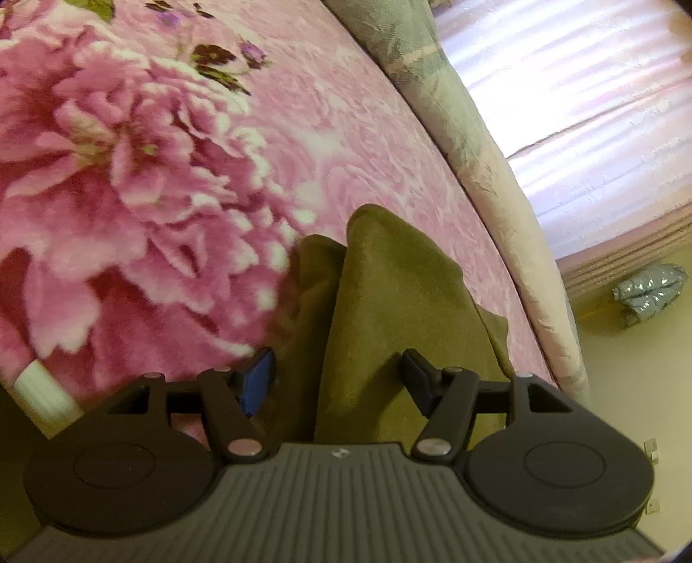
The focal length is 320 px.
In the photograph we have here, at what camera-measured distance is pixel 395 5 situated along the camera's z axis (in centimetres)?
51.1

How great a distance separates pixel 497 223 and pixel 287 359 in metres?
0.690

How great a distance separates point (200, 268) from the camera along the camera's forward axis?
0.469 feet

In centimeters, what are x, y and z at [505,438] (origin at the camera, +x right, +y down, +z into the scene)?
(3.6, 3.4, 5.8)

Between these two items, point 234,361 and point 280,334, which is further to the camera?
point 280,334

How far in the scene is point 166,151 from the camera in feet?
0.474

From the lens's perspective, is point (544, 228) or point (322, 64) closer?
point (322, 64)

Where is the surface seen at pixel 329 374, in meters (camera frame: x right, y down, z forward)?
(-0.004, 0.037, 0.124)

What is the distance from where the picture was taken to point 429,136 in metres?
0.624

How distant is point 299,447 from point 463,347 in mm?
154

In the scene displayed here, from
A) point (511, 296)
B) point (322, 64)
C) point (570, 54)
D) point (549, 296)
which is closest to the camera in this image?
point (322, 64)

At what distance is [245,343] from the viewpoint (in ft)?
0.486

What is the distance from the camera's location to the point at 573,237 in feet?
5.411

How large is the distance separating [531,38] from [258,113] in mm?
1763

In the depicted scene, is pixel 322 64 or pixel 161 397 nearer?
pixel 161 397

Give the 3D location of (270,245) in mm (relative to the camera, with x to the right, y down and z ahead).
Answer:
(-39, -20, 182)

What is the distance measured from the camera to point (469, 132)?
0.617 metres

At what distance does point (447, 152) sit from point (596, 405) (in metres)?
2.113

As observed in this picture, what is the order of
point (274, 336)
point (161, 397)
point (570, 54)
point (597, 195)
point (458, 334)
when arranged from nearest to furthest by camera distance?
point (161, 397) < point (274, 336) < point (458, 334) < point (570, 54) < point (597, 195)

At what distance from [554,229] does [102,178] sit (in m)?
2.135

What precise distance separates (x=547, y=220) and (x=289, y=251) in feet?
6.539

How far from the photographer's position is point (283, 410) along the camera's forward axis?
0.437 feet

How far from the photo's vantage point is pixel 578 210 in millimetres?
1543
